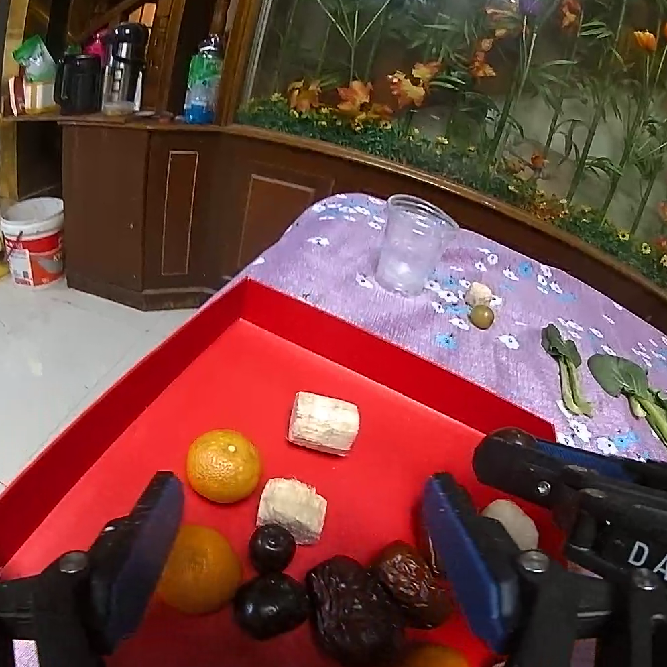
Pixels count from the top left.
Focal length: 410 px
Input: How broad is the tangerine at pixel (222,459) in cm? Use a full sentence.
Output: Width-wise, the tangerine at pixel (222,459) comes in at 3 centimeters.
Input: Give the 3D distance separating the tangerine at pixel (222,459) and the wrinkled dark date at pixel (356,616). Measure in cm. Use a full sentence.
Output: The actual distance between the tangerine at pixel (222,459) and the wrinkled dark date at pixel (356,616) is close to 8 centimeters.
